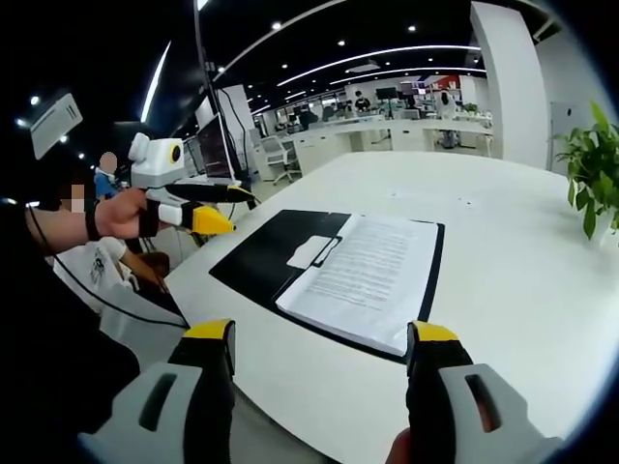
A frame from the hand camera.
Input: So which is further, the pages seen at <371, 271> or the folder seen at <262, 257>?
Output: The folder sits farther back.
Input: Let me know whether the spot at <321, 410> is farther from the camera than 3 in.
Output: yep
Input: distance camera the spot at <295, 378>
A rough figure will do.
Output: I'd say 22 cm.
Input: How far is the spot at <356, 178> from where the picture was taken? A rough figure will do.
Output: 76 cm.
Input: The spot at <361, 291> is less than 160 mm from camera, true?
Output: nope
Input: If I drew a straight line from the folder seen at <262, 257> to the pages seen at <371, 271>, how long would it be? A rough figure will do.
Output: It's about 26 cm.
